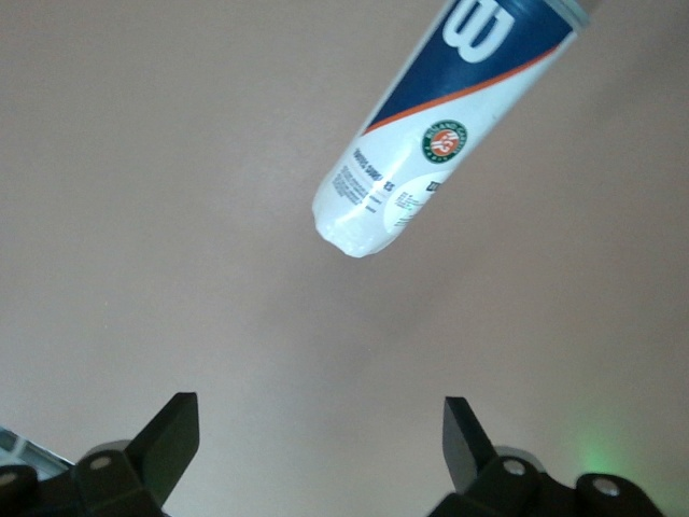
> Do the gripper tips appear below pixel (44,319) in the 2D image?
yes
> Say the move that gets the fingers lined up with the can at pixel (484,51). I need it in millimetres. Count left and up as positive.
[-86, 173]
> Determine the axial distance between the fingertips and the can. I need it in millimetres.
80
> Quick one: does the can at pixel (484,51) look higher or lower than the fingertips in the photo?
higher
